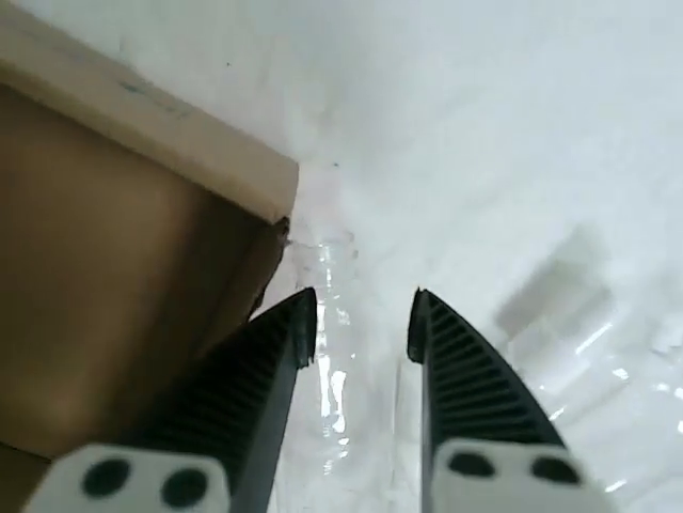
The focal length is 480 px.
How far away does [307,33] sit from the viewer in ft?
0.483

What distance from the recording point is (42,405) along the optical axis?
0.177 metres

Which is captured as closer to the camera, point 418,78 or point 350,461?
point 418,78

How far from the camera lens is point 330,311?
174mm

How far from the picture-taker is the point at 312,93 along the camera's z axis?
0.152 meters

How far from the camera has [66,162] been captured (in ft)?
0.499

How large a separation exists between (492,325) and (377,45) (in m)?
0.106

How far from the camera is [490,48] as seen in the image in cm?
15.2

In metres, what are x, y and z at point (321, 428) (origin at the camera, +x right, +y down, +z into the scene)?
(-0.011, 0.067, 0.189)

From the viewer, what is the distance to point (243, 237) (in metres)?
0.164

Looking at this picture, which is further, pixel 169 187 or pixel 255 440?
pixel 169 187

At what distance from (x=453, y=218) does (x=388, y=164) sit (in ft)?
0.097

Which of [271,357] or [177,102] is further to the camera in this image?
[177,102]

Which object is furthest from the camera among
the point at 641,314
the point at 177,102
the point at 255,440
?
the point at 641,314

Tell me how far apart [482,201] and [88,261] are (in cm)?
13.5

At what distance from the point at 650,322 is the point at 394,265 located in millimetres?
100

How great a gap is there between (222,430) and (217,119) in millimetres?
100

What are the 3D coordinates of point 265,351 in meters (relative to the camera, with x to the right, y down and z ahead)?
(-0.020, 0.022, 0.111)

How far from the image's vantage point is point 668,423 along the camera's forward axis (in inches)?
7.76

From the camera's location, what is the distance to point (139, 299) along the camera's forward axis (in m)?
0.168

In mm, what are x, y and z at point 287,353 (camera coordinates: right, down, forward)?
(-15, 23, 115)

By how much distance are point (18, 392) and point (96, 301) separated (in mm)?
48

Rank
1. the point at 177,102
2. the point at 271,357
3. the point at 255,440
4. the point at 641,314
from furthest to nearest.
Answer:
the point at 641,314 → the point at 177,102 → the point at 271,357 → the point at 255,440
